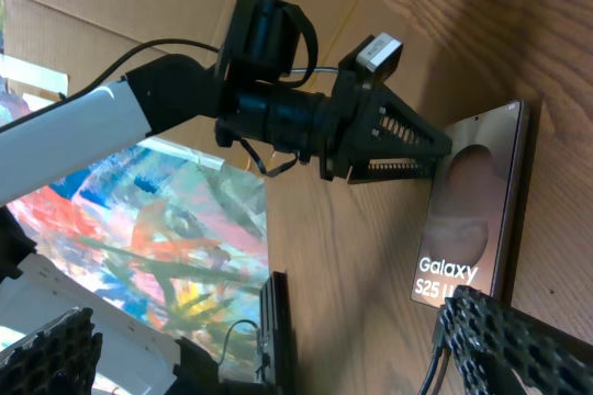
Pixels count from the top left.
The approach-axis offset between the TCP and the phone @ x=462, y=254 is 0.154m.
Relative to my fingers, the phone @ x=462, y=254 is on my right.
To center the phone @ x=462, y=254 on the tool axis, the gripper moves 0.155m to the right and 0.080m down.
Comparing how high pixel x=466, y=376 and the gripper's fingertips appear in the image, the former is lower.
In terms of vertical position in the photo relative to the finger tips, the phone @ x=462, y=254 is further up.
